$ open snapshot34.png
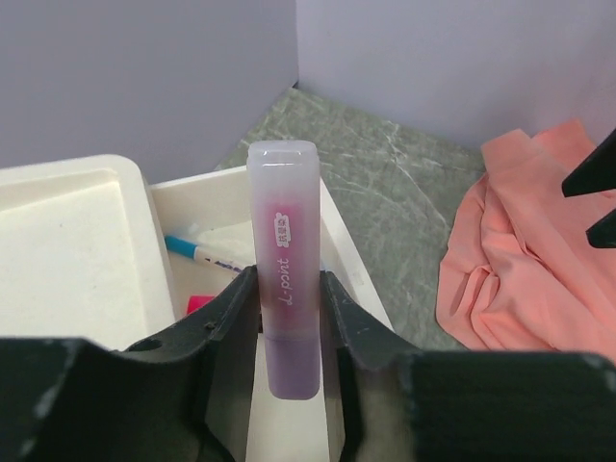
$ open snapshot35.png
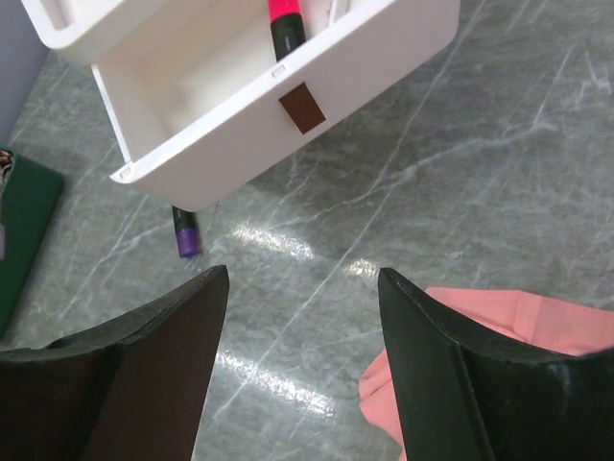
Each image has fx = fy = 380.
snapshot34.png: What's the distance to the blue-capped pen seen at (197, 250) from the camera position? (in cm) about 32.2 cm
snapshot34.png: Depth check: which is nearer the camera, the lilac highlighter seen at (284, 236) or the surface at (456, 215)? the lilac highlighter seen at (284, 236)
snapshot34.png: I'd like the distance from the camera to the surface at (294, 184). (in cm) about 12.0 cm
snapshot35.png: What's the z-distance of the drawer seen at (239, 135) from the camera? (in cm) about 25.5 cm
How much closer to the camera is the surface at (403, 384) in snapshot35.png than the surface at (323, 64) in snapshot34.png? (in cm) 57.5 cm
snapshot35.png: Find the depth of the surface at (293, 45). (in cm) about 29.7 cm
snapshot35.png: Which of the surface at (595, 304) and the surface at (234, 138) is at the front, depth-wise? the surface at (234, 138)
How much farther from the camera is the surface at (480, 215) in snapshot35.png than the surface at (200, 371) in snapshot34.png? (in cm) 32.3 cm
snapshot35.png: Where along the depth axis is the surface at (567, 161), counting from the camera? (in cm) about 36.9 cm
